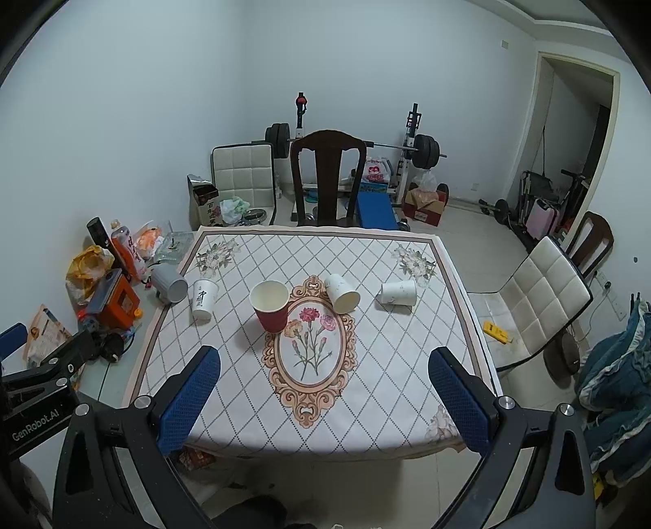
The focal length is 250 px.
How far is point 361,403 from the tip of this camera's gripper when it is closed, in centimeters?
41.3

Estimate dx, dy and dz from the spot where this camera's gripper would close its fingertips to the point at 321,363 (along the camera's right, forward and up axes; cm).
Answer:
(-0.6, 40.2, -15.5)

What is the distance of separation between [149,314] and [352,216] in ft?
4.076

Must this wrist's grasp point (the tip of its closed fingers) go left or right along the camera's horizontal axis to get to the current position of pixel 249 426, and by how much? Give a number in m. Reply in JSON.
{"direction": "left", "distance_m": 0.148}

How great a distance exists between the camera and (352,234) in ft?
2.831

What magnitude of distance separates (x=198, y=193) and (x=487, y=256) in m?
2.341

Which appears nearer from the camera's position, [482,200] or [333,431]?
[333,431]

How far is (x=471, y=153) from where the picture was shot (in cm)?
213.2

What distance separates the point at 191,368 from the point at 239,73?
227.3 centimetres

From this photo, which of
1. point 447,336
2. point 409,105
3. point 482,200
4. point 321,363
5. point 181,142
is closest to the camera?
point 321,363

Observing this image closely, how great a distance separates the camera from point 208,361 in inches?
4.10

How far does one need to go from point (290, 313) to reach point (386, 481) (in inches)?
36.22

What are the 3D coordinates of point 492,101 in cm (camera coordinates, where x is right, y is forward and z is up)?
(172.6, 164.5, 179.4)

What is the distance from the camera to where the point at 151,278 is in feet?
1.974

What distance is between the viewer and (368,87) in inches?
68.51

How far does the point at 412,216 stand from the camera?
226.6 centimetres

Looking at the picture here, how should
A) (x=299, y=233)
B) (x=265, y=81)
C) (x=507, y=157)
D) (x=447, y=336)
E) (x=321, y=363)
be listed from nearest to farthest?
(x=321, y=363) < (x=447, y=336) < (x=299, y=233) < (x=265, y=81) < (x=507, y=157)

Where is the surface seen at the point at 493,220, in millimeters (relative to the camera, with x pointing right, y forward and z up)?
(2067, 2483, 682)

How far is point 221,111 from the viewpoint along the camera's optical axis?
1347mm

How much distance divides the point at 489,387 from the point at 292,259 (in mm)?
664

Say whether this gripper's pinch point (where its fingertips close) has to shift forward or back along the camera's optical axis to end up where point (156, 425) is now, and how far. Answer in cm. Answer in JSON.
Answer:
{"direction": "back", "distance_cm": 6.8}

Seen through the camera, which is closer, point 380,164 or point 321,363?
point 321,363

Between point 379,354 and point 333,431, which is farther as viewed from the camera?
point 379,354

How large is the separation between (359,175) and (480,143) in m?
1.836

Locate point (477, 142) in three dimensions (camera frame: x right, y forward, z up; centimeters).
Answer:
(164.7, 202.7, 143.5)

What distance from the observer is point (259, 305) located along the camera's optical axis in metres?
0.521

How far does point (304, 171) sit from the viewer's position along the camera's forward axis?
2.390 m
